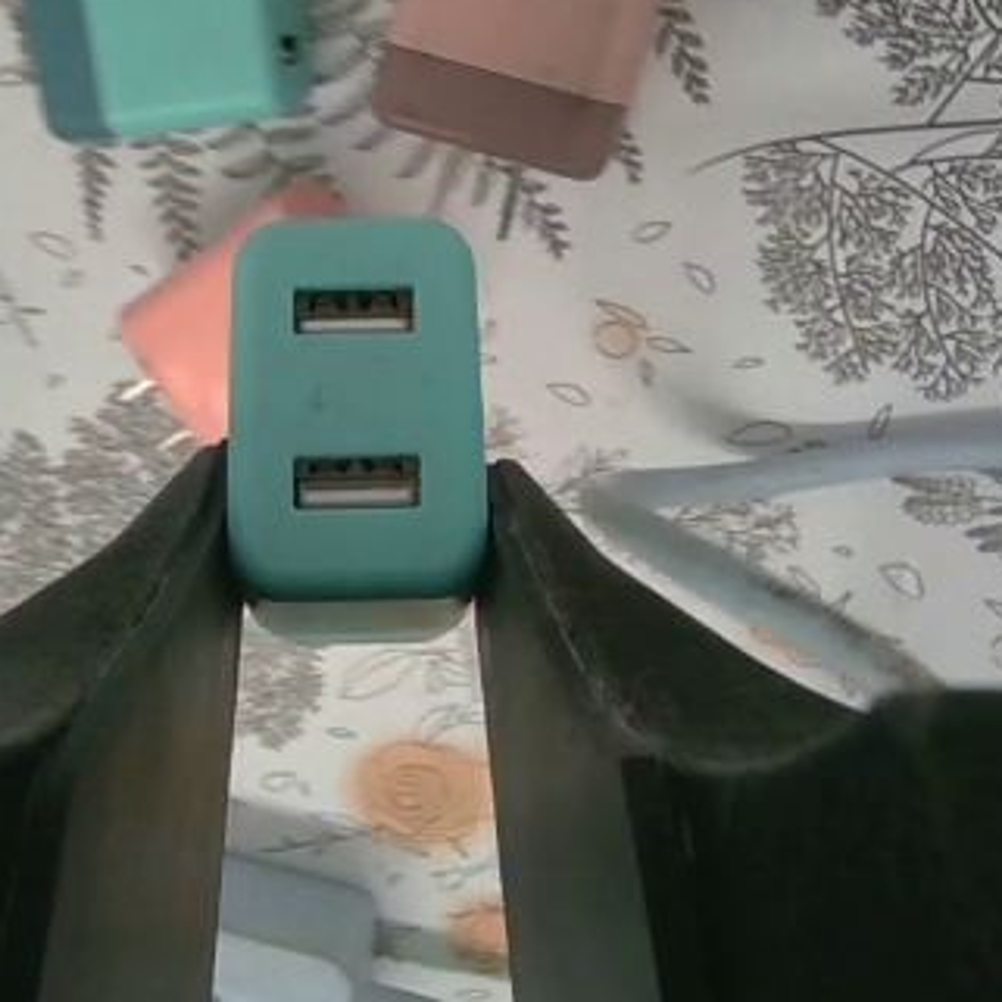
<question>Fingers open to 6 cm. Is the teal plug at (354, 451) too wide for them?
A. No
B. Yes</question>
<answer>A</answer>
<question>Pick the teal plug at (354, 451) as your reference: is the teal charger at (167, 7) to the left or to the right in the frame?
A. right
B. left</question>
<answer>B</answer>
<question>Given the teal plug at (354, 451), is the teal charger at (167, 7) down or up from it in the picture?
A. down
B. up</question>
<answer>B</answer>
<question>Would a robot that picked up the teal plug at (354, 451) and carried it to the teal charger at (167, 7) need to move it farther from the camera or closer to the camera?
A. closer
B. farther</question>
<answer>B</answer>
